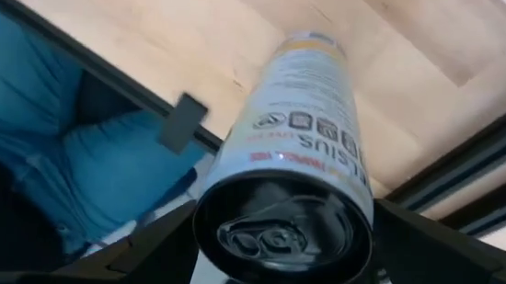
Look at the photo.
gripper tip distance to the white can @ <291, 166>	3 cm
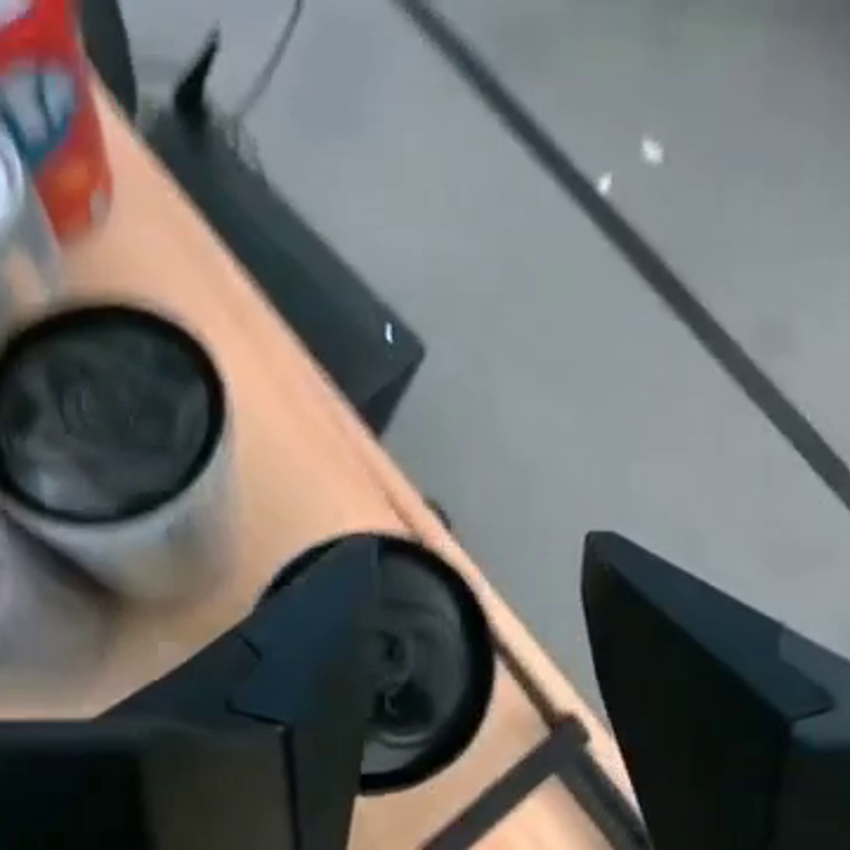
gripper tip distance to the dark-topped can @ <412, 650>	7 cm
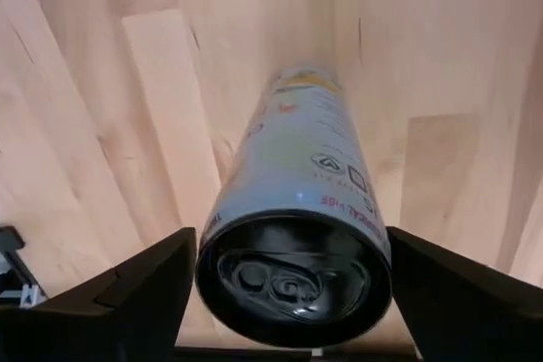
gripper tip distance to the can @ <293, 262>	2 cm
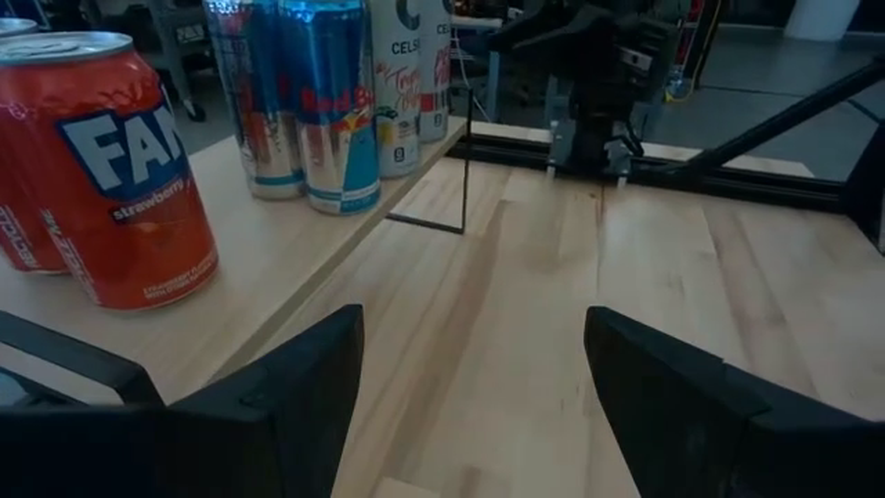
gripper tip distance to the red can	17 cm
